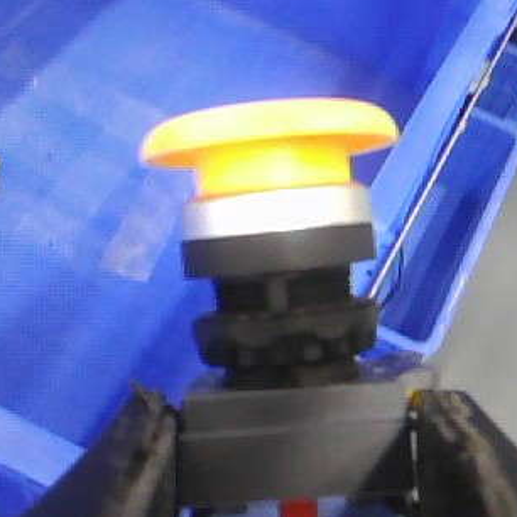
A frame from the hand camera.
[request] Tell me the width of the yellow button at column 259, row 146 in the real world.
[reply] 1.1 centimeters.
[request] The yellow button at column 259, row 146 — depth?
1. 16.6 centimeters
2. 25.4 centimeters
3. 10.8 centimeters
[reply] 3
